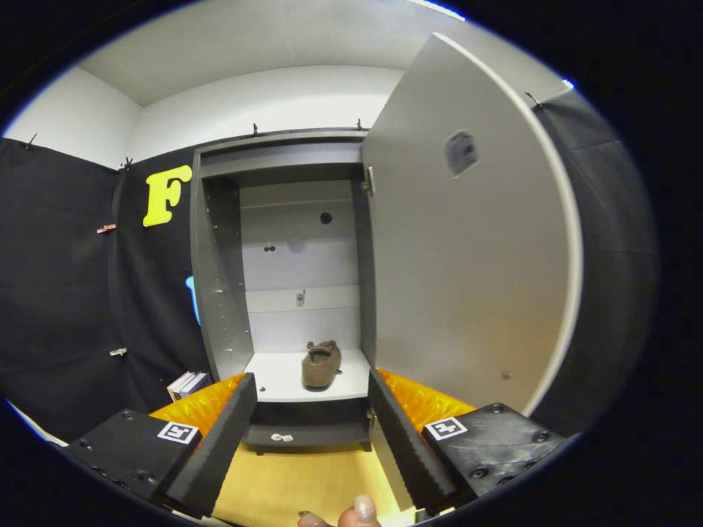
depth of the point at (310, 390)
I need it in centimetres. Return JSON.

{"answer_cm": 44.8}

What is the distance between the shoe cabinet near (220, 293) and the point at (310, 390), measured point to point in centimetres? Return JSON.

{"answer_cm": 31.5}

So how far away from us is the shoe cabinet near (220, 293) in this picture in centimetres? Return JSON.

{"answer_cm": 45.2}

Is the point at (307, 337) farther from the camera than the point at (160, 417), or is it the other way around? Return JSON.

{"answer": "point at (307, 337)"}

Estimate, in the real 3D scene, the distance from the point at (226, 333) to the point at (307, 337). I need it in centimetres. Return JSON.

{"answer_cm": 30.7}

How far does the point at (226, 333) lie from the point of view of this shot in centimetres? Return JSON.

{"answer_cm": 46.2}

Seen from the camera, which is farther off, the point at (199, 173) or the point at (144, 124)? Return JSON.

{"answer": "point at (144, 124)"}

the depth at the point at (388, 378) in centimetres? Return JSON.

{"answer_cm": 13.0}

